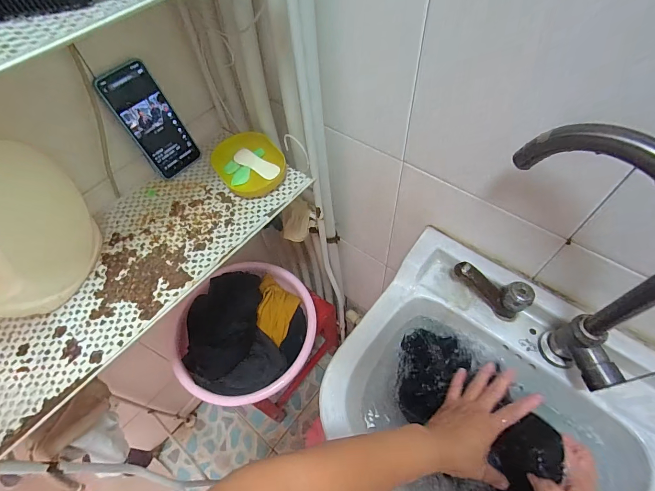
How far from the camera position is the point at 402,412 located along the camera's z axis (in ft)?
1.70

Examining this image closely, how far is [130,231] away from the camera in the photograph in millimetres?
541

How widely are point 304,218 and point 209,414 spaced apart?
3.174ft

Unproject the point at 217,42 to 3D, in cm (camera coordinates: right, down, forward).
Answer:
(-18.3, -33.6, 56.7)

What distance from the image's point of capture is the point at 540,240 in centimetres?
49.0

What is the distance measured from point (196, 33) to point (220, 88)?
9.6 cm

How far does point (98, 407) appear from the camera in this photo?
0.53m

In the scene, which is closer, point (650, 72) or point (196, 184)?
point (650, 72)

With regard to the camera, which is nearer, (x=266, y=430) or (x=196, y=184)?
(x=196, y=184)

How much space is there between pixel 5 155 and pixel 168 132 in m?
0.23

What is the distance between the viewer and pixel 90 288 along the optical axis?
19.21 inches

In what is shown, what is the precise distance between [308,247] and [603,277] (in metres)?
0.66

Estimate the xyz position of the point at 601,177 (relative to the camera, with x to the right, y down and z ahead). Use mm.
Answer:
(306, -76, 383)

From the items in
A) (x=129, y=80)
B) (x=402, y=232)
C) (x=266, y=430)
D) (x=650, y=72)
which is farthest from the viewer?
(x=266, y=430)

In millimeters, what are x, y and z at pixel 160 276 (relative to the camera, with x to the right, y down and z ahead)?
(-237, 44, 486)

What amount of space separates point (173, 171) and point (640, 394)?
2.610 ft

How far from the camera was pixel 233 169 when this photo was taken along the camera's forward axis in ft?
1.96

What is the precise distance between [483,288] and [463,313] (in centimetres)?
5.6

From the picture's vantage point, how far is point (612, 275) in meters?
0.45

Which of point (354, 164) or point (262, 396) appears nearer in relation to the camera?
point (354, 164)

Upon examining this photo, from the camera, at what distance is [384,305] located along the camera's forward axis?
0.57 meters

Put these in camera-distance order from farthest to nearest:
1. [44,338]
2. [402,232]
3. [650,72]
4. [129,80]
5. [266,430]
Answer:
[266,430] → [402,232] → [129,80] → [44,338] → [650,72]

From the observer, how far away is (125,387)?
1.03 meters
